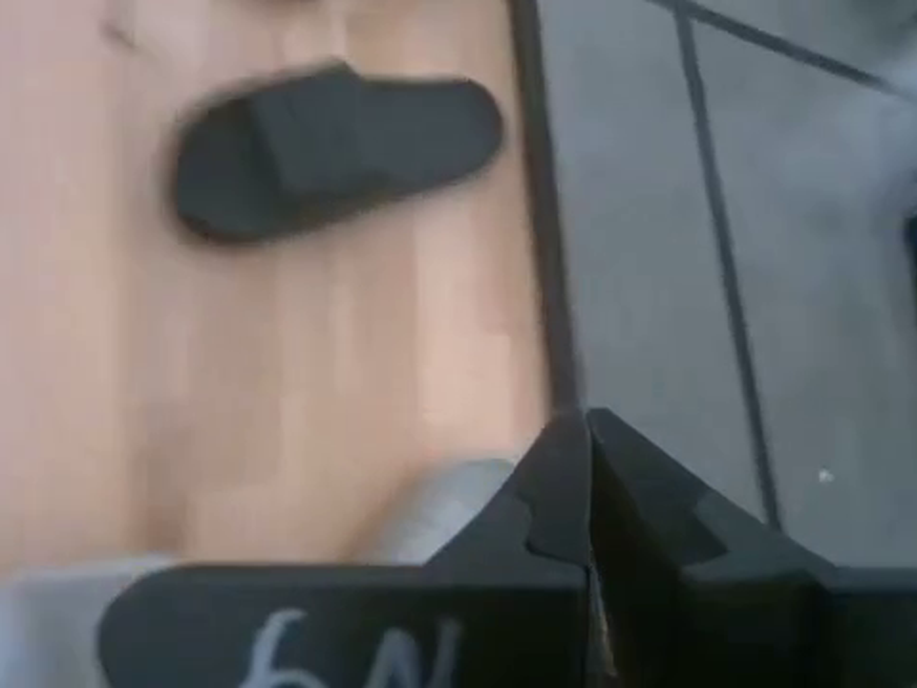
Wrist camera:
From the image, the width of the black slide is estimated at 3.6 inches.
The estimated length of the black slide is 9.3 inches.
